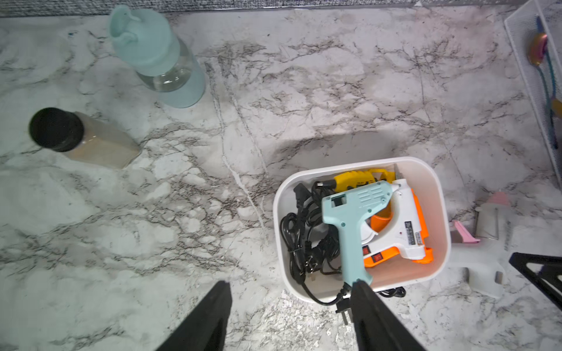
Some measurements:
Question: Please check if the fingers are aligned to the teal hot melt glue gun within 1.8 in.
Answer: no

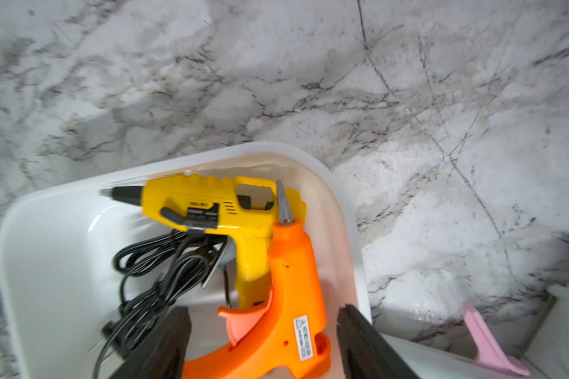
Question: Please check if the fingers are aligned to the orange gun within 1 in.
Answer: no

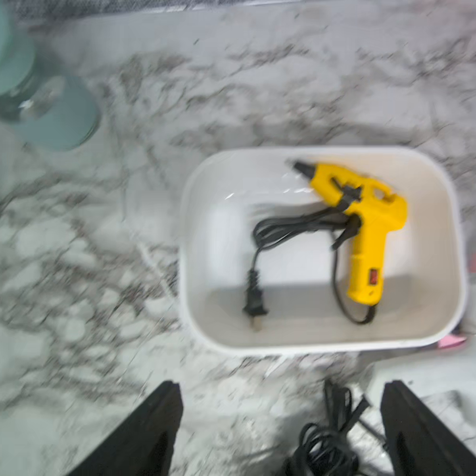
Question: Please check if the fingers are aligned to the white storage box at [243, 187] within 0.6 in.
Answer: no

